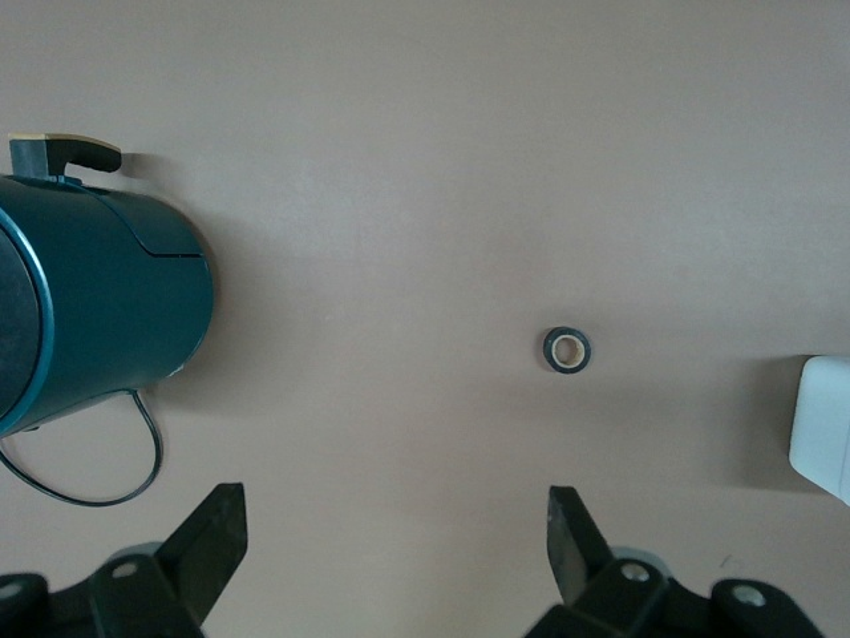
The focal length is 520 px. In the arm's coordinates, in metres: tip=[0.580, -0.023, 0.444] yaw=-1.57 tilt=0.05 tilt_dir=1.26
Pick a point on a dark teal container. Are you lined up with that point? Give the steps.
Dark teal container: pixel (94, 314)
Going straight down, the gripper lands at: (438, 348)
Error right in the picture ≈ -0.269 m
Error up in the picture ≈ 0.058 m
Picture right, in the arm's axes = (cos(yaw), sin(yaw)) = (cos(-1.57), sin(-1.57)) = (0.001, -1.000)
Picture up, in the arm's axes = (-sin(yaw), cos(yaw)) = (1.000, 0.001)
Move = error right · picture right + error up · picture up = -0.269 · (0.001, -1.000) + 0.058 · (1.000, 0.001) = (0.058, 0.269) m
New position = tip + move = (0.580, -0.023) + (0.058, 0.269) = (0.638, 0.246) m
Length of the move = √(0.058² + 0.269²) = 0.275 m
Lined up (within 0.02 m)? 0.275 ≥ 0.02, so no
